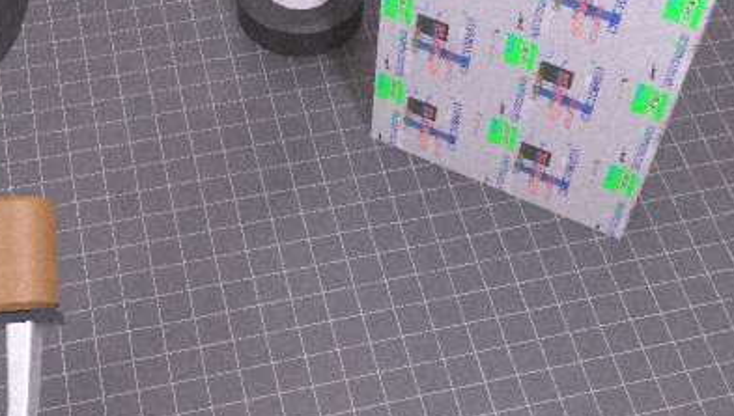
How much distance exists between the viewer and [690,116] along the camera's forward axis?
931 millimetres

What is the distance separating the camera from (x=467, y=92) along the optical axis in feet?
2.682

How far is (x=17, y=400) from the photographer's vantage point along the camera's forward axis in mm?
564

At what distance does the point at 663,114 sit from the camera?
751 mm

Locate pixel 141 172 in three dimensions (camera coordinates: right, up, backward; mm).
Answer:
(-161, 25, -881)

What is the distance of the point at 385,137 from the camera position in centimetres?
89.8

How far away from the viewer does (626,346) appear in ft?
2.696

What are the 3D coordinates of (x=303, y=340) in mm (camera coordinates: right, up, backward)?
(-42, -87, -813)

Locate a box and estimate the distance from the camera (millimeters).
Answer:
[542, 2], 724 millimeters

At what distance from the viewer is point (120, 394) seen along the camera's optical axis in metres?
0.787

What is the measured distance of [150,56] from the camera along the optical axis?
94.1cm
